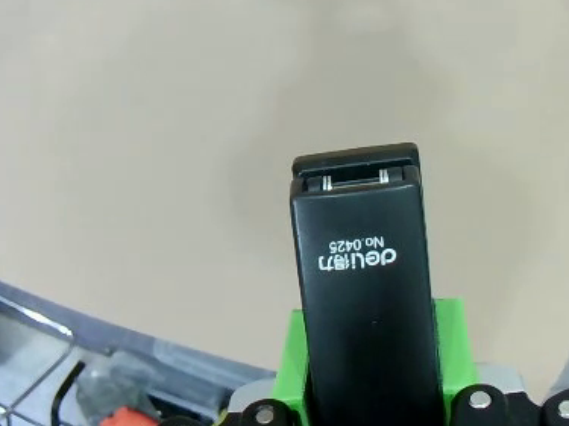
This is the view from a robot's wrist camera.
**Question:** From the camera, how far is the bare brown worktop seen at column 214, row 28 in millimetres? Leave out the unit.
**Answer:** 340

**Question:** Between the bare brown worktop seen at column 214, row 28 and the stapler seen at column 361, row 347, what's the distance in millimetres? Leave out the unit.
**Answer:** 280

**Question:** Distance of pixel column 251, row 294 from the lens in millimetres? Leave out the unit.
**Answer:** 412

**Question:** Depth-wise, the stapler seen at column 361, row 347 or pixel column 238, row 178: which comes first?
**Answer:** stapler seen at column 361, row 347

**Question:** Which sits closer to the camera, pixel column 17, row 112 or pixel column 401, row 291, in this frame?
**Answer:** pixel column 401, row 291

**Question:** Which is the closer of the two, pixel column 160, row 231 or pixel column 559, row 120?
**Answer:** pixel column 559, row 120

